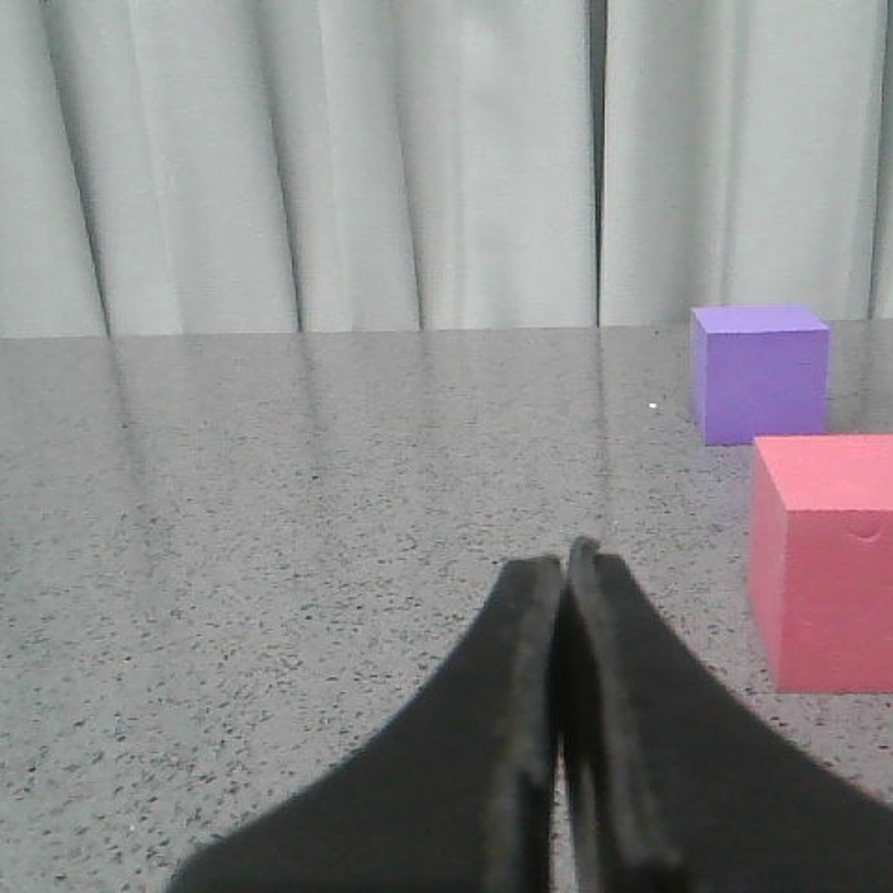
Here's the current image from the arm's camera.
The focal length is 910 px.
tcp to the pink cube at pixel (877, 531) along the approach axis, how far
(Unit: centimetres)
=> About 13.2cm along the axis.
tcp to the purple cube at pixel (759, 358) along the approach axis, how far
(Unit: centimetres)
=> About 33.5cm along the axis.
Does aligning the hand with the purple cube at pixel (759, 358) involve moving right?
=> yes
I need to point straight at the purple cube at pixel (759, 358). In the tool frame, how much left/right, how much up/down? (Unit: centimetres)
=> It's 10.3cm to the right and 6.3cm down in the gripper's frame.
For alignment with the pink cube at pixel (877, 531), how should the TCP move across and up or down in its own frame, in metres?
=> The in-plane displacement from the gripper axis to the pink cube at pixel (877, 531) amounts to 0.091m to the right and 0.051m down.
